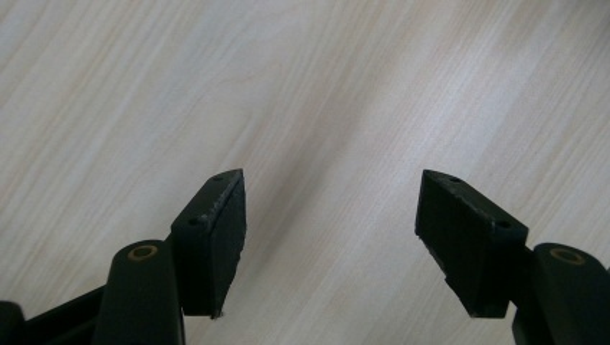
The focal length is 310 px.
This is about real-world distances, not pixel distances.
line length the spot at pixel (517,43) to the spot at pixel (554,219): 106mm
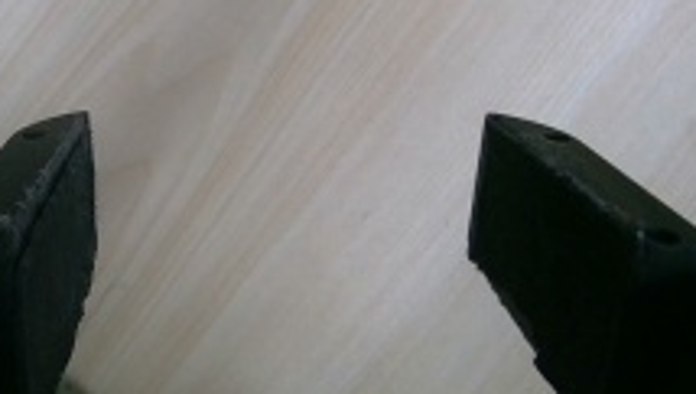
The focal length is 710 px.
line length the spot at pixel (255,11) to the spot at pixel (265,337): 105mm
